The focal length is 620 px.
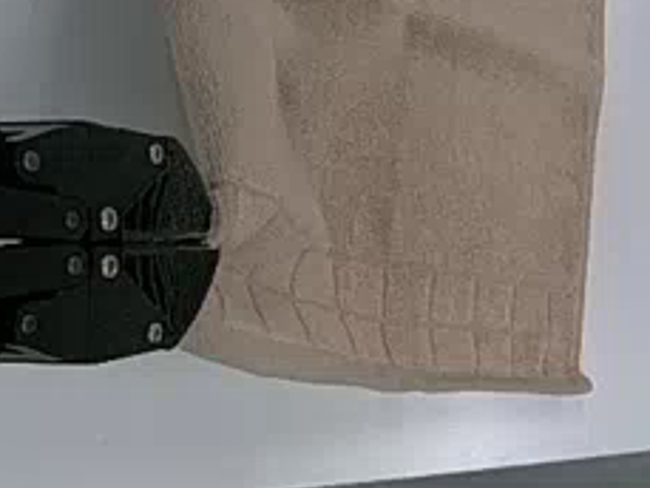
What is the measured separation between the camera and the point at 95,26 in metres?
0.281

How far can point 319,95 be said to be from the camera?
0.314 metres

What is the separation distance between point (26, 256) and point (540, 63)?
32.6cm

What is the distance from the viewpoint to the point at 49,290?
152 millimetres

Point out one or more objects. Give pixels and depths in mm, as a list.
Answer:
- towel (438, 157): 342 mm

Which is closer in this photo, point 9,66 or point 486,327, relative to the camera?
point 9,66

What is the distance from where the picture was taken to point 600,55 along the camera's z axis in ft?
1.297

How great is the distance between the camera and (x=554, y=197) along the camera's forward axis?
0.375 m

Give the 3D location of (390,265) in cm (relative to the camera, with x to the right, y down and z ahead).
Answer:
(3.5, 1.1, 32.7)

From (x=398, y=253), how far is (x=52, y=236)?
0.204 m

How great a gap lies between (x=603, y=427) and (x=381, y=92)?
26.1 cm

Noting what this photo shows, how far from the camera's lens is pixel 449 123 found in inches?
13.64

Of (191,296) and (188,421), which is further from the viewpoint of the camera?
(188,421)

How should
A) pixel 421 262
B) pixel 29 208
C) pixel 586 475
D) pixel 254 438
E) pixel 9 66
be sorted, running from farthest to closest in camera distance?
pixel 586 475 → pixel 421 262 → pixel 254 438 → pixel 9 66 → pixel 29 208

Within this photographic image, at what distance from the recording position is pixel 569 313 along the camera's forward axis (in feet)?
1.222

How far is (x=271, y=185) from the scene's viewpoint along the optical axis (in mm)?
280

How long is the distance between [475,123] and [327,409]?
0.596 ft

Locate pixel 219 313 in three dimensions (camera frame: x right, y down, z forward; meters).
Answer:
(-0.045, 0.031, 0.283)
